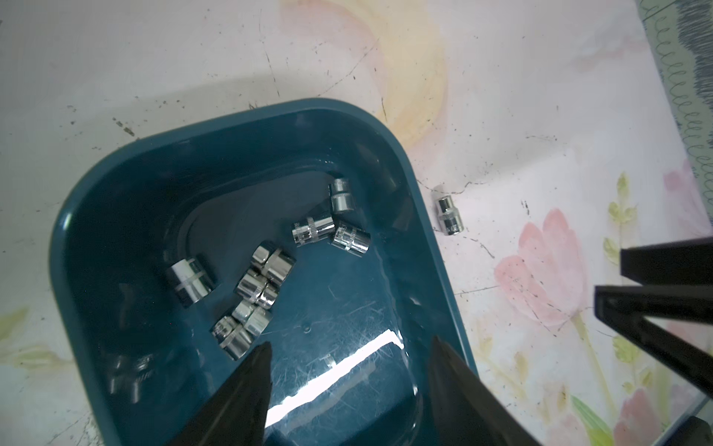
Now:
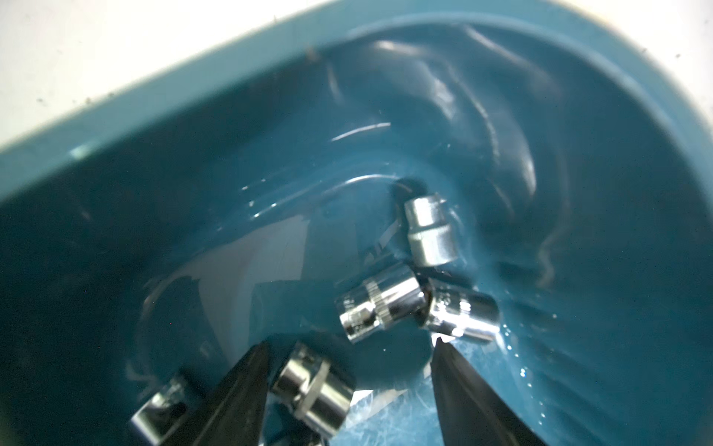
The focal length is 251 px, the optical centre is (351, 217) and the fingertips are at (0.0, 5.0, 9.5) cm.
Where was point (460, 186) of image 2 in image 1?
[358, 175]
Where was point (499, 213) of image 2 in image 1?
[374, 191]
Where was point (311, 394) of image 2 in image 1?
[271, 261]
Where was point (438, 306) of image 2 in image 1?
[339, 232]
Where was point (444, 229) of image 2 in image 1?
[347, 194]
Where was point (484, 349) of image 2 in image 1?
[360, 256]
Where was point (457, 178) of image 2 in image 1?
[357, 172]
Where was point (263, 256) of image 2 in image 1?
[255, 198]
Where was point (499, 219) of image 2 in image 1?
[375, 194]
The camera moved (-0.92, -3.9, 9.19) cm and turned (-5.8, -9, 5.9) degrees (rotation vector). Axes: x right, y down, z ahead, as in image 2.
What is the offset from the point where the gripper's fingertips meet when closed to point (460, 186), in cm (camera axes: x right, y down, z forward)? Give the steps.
Match in image 1: (358, 175)
Lens distortion: small
Corrected for the turn = (358, 175) rotated by (5.8, 9, -5.9) degrees = (393, 145)
Parallax in x = 393 - 460 = -67 px
Pixels from centre = 393 - 351 = 42 px
Depth = (focal length * move right - pixels from centre * move ahead) / parallax = (251 * (-0.92) - 42 * 9.19) / (-67) = (-230.92 - 385.98) / (-67) = -616.9 / (-67) = 9.2 cm
Right of the camera = (x - centre x) * depth / focal length = (460 - 351) * 9.2 / 251 = 4.0 cm
Down from the camera = (y - centre y) * depth / focal length = (186 - 217) * 9.2 / 251 = -1.1 cm
From the fingertips = (right, down, depth) - fingertips = (4.0, -1.1, 9.2) - (0.0, 5.0, 9.5) = (4.0, -6.1, -0.3) cm
Between the fingers? no
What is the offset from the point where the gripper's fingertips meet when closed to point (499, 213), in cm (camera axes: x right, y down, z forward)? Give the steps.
Match in image 1: (374, 191)
Lens distortion: small
Corrected for the turn = (374, 191) rotated by (5.8, 9, -5.9) degrees = (411, 159)
Parallax in x = 411 - 499 = -88 px
Pixels from centre = 411 - 351 = 60 px
Depth = (focal length * move right - pixels from centre * move ahead) / parallax = (251 * (-0.92) - 60 * 9.19) / (-88) = (-230.92 - 551.4) / (-88) = -782.32 / (-88) = 8.9 cm
Right of the camera = (x - centre x) * depth / focal length = (499 - 351) * 8.9 / 251 = 5.2 cm
Down from the camera = (y - centre y) * depth / focal length = (213 - 217) * 8.9 / 251 = -0.1 cm
From the fingertips = (right, down, depth) - fingertips = (5.2, -0.1, 8.9) - (0.0, 5.0, 9.5) = (5.2, -5.1, -0.6) cm
Between the fingers? no
